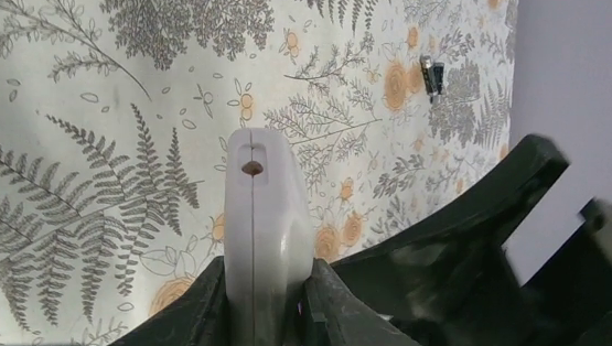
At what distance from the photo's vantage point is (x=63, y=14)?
0.21 meters

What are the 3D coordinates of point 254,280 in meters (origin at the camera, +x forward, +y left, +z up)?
(0.108, 0.012, -0.025)

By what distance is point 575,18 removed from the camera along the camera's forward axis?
2.313 ft

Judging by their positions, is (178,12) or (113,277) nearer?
(113,277)

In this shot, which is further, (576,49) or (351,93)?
(576,49)

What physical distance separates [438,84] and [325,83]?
0.19m

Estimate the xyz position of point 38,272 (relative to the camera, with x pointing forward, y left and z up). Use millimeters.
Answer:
(206, 122, -45)

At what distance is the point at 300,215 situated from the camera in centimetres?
11.9

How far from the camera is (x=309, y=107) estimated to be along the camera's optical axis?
1.160 ft

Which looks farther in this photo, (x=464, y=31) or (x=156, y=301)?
(x=464, y=31)

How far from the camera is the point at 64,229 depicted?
0.704 ft

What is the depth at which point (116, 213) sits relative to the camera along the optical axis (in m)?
0.23

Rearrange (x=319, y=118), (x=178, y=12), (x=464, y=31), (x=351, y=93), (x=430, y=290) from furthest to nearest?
(x=464, y=31)
(x=351, y=93)
(x=319, y=118)
(x=178, y=12)
(x=430, y=290)

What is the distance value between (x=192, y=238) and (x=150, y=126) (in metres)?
0.07

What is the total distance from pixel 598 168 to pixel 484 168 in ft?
0.59

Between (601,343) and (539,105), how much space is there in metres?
0.67

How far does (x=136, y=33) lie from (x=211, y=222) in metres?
0.11

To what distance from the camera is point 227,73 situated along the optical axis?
28.8 centimetres

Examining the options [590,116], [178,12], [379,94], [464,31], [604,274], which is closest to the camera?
[604,274]

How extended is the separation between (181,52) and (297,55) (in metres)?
0.10

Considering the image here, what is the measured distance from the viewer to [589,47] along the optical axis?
2.296 feet

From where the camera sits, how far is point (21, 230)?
0.20m

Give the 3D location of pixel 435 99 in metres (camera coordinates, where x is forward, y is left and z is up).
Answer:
(0.520, -0.137, 0.077)
